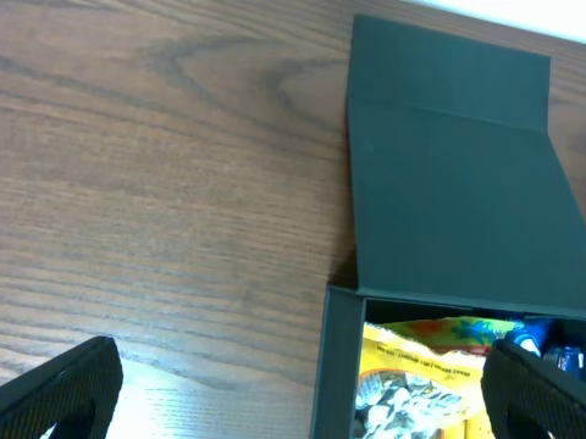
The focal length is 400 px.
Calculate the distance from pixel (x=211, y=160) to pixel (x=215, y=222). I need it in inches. 2in
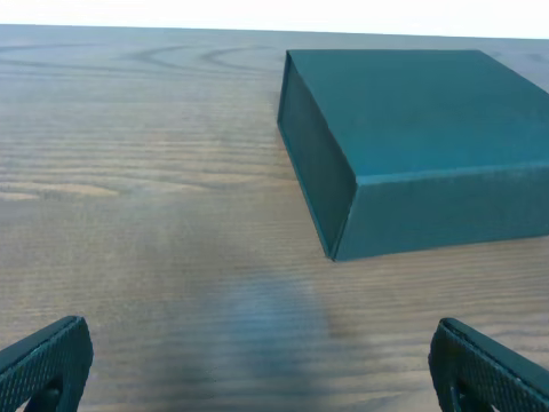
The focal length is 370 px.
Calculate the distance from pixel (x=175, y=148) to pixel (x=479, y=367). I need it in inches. 13in
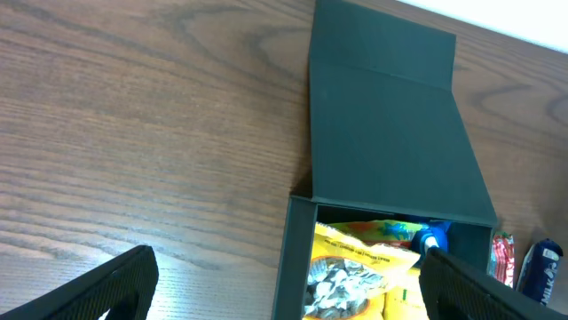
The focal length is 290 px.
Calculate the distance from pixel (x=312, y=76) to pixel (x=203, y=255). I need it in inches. 9in
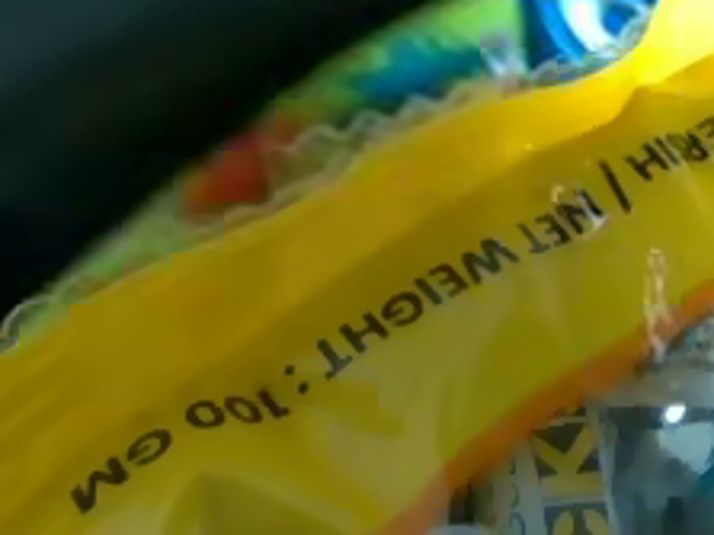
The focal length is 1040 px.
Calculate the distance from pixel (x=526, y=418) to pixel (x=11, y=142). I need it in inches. 5in
